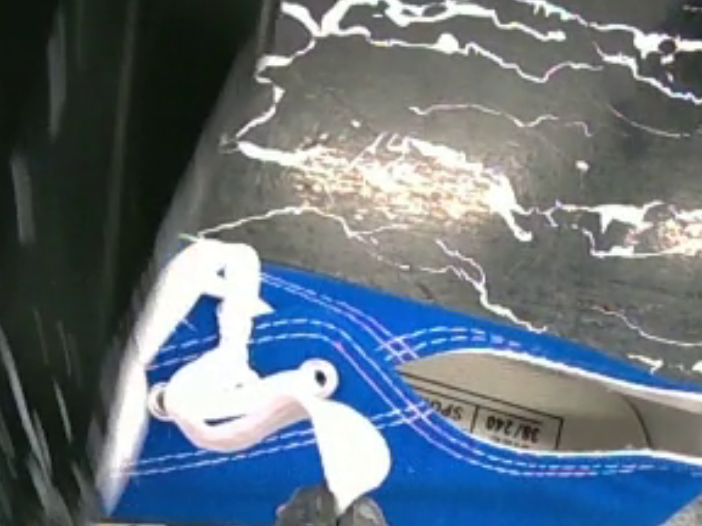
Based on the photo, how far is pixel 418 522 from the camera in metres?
0.227

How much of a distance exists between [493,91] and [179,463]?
6.66 inches

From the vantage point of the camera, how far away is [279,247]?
0.292 m

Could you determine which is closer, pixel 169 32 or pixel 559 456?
pixel 169 32

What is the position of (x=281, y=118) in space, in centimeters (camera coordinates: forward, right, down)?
(30.8, -2.2, -4.5)

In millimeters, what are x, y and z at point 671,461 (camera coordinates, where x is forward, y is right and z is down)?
(203, 70, 43)

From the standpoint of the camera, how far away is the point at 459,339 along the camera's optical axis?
0.224m

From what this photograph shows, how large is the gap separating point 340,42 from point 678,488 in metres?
0.180

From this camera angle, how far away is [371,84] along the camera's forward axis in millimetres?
316

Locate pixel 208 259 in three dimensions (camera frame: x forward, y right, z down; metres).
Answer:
(0.211, -0.031, 0.000)

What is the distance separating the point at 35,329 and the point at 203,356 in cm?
11.0

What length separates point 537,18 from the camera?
0.333 metres

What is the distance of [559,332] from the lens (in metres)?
0.293

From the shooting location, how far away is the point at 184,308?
212 millimetres

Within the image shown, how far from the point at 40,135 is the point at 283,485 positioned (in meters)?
0.145

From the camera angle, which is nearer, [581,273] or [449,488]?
[449,488]

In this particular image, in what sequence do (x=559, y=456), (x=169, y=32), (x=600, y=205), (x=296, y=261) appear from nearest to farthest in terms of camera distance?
1. (x=169, y=32)
2. (x=559, y=456)
3. (x=296, y=261)
4. (x=600, y=205)

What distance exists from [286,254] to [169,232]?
7.12 inches

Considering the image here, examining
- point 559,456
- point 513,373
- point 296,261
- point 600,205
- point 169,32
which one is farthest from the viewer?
point 600,205

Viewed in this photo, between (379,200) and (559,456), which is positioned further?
(379,200)

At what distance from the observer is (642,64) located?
1.087 ft

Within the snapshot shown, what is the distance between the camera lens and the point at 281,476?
0.218 m

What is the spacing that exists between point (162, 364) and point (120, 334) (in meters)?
0.105
